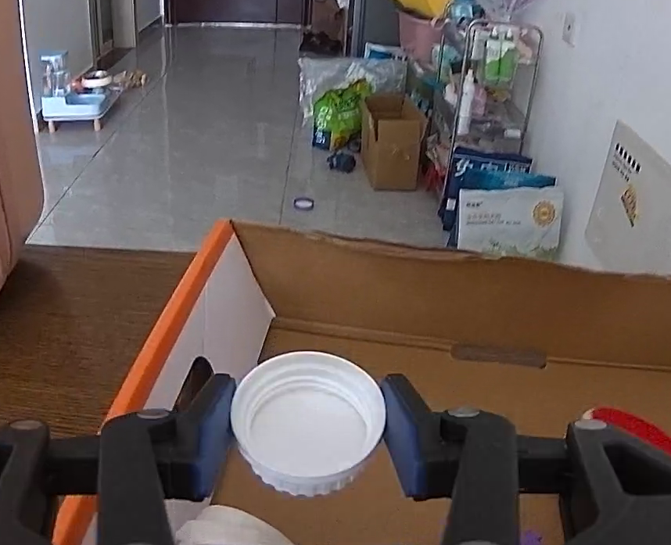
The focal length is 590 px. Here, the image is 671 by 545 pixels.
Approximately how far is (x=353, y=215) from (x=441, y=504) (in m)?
1.747

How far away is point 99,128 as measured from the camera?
2.461m

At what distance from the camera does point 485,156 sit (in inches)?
69.42

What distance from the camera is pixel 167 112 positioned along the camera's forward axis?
2668mm

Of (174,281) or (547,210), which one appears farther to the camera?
(547,210)

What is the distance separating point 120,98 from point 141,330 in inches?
110.70

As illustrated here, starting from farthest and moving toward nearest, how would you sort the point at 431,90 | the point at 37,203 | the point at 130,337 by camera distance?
1. the point at 431,90
2. the point at 37,203
3. the point at 130,337

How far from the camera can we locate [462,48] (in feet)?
5.620

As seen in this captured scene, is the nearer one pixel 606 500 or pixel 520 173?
pixel 606 500

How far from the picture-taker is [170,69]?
3.224 metres

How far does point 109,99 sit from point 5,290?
98.59 inches

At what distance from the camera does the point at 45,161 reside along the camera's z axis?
2.177m

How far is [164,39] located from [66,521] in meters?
4.185

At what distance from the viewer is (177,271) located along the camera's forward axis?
1.245ft

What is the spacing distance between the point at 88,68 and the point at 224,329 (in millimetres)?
3188

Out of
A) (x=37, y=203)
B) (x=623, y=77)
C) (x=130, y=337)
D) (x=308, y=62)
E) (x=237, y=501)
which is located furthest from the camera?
(x=308, y=62)

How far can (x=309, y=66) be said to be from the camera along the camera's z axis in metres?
2.466

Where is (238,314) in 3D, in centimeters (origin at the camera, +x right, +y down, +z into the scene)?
(-4.9, 2.2, 29.7)

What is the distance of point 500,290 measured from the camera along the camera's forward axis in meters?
0.308

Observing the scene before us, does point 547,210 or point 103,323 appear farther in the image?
point 547,210

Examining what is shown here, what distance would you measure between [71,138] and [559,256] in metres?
2.062

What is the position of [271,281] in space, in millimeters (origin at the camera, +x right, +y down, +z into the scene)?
(-35, 5, 324)

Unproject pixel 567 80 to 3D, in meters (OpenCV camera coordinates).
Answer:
(0.659, -0.532, 1.497)
